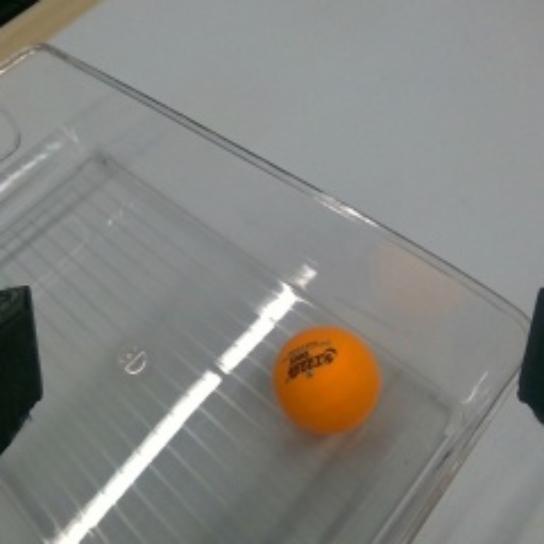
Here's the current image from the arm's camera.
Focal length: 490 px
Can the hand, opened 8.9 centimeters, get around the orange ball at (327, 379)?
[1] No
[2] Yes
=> [2] Yes
